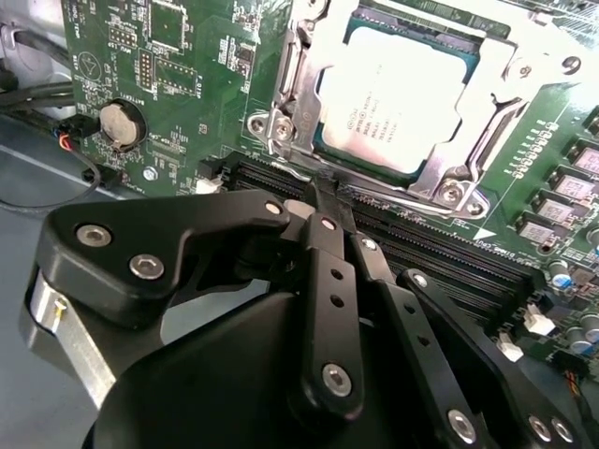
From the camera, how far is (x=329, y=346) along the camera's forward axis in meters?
0.069

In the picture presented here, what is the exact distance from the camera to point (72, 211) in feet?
0.239

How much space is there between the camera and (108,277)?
0.065 m

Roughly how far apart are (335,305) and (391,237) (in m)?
0.086

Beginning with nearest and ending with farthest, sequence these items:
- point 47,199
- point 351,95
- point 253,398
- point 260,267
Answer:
point 253,398
point 260,267
point 351,95
point 47,199

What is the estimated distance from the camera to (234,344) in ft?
0.226

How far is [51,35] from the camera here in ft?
0.606

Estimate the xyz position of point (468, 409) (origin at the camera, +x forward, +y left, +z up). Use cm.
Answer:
(6.9, -3.2, -3.5)

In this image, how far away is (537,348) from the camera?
17.3cm

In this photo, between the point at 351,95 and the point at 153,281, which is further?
the point at 351,95

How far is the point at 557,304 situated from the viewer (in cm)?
13.9

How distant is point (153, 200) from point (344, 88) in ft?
0.256

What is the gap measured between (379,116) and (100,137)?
0.143 metres

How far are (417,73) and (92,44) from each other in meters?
0.139

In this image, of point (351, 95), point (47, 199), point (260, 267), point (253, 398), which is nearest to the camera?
point (253, 398)

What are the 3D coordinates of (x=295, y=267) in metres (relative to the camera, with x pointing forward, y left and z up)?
(0.106, 0.001, -0.013)

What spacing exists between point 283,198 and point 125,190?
0.095 m

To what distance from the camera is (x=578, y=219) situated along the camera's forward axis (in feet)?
0.441

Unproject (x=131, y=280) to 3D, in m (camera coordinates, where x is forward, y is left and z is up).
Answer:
(0.066, 0.030, -0.010)

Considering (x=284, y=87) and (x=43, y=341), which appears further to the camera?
(x=284, y=87)

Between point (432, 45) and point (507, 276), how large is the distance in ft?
0.324

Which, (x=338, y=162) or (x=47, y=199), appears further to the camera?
(x=47, y=199)

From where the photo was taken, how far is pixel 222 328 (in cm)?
7.1
